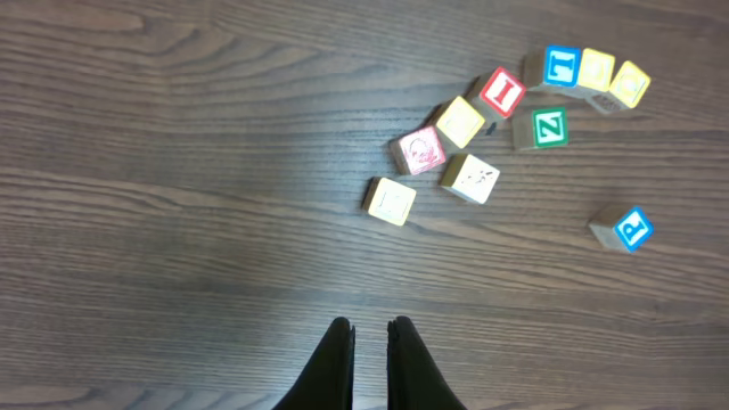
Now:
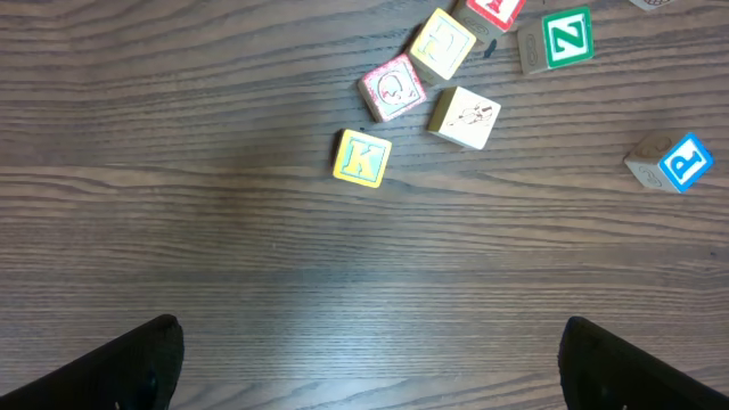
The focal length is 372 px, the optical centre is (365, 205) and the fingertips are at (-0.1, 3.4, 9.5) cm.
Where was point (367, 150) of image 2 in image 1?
[397, 195]
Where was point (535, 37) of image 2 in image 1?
[526, 124]
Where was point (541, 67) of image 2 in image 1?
[529, 146]
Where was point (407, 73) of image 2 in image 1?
[432, 140]
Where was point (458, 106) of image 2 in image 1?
[468, 168]
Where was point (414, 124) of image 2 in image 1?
[430, 179]
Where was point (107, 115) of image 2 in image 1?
[186, 146]
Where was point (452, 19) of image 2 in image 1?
[468, 105]
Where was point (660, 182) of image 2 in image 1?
[614, 244]
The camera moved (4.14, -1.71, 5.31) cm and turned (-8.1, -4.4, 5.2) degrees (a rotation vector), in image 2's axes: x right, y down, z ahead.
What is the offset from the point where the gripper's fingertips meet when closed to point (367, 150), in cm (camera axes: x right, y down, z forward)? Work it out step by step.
Same point in image 1: (397, 195)
Lens distortion: small
With the camera's turn undone = (397, 195) rotated by (8.1, 4.4, -5.2) degrees = (423, 137)
Shift in x = 423 - 367 = 56 px
Pixels from centre = 423 - 365 = 58 px
Depth = (focal length * move right - pixels from centre * move ahead) / shift = (372 * 4.14 - 58 * 5.31) / 56 = (1540.08 - 307.98) / 56 = 1232.1 / 56 = 22.0 cm
Right of the camera = (x - centre x) * depth / focal length = (367 - 365) * 22.0 / 372 = 0.1 cm
Down from the camera = (y - centre y) * depth / focal length = (150 - 205) * 22.0 / 372 = -3.3 cm
Offset = (right, down, depth) - fingertips = (0.1, -3.3, 22.0) - (-0.1, 3.4, 9.5) = (0.2, -6.7, 12.5) cm
If I closed now, would that point be between the fingertips? no
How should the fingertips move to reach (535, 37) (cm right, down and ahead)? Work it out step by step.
Same point in image 1: (526, 124)
Lens distortion: small
With the camera's turn undone = (526, 124) rotated by (8.1, 4.4, -5.2) degrees = (558, 45)
Shift in x = 558 - 535 = 23 px
Pixels from centre = 558 - 365 = 193 px
Depth = (focal length * move right - pixels from centre * move ahead) / shift = (372 * 4.14 - 193 * 5.31) / 23 = (1540.08 - 1024.83) / 23 = 515.25 / 23 = 22.4 cm
Right of the camera ~ 10.4 cm
Down from the camera ~ -10.3 cm
Offset = (right, down, depth) - fingertips = (10.4, -10.3, 22.4) - (-0.1, 3.4, 9.5) = (10.5, -13.7, 12.9) cm
If I closed now, would that point be between the fingertips? no
